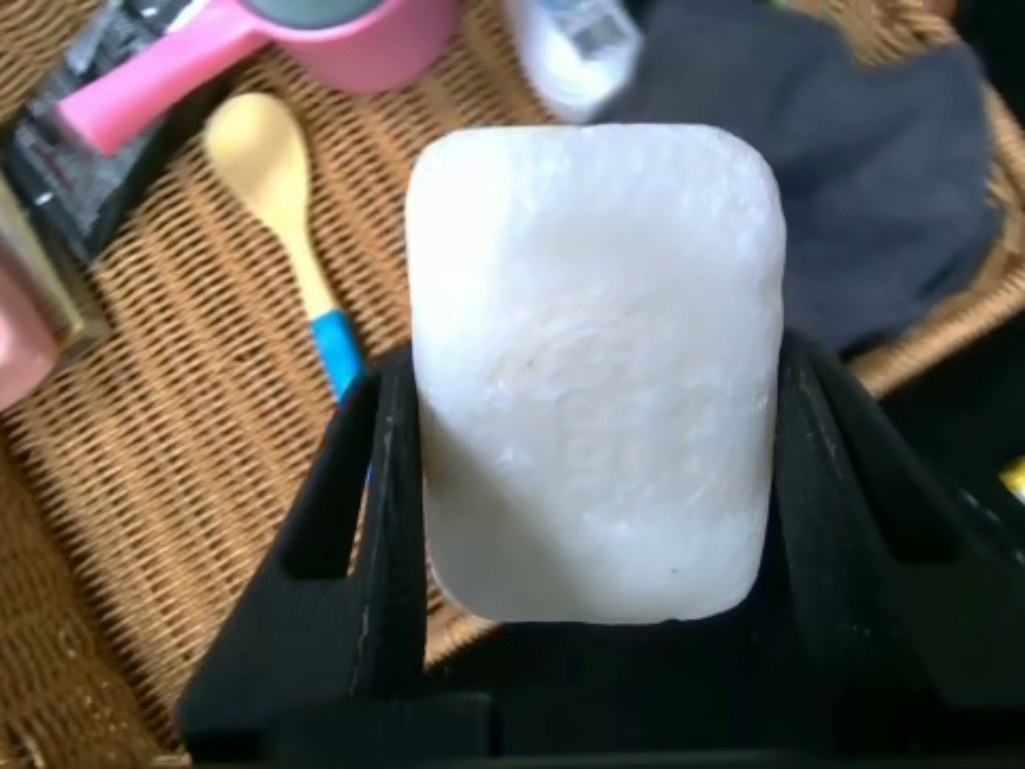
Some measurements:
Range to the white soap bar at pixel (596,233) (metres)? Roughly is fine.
0.10 metres.
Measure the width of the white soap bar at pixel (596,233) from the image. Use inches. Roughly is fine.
2 inches.
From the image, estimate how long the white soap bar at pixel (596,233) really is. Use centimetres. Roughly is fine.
8 centimetres.
